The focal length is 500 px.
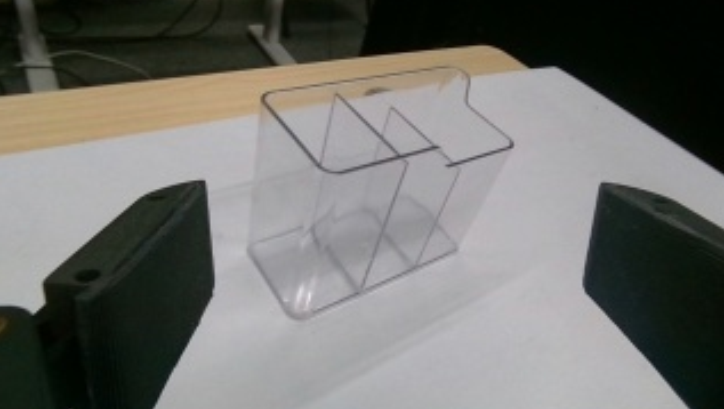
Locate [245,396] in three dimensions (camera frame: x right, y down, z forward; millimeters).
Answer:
(-51, 84, 215)

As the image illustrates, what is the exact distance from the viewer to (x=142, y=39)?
1.659 m

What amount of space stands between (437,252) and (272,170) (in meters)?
0.123

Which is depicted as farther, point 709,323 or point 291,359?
point 291,359

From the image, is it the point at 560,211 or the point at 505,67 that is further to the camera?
the point at 505,67

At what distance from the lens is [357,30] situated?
6.743ft

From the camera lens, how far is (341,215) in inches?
8.32

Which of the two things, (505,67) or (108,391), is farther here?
(505,67)

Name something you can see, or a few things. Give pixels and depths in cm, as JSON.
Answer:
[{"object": "organizer", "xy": [375, 183], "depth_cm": 21.0}]

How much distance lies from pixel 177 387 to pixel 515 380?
164 mm

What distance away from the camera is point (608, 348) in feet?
0.936

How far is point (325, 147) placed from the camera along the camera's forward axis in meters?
0.251

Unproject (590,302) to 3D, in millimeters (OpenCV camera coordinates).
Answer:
(144, 62, 309)

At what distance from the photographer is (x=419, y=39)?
1419mm

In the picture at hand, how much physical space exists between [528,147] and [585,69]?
779 millimetres

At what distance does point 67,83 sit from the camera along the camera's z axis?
139.6 cm

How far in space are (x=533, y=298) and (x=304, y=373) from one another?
0.494 feet

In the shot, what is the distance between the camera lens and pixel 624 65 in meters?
0.991
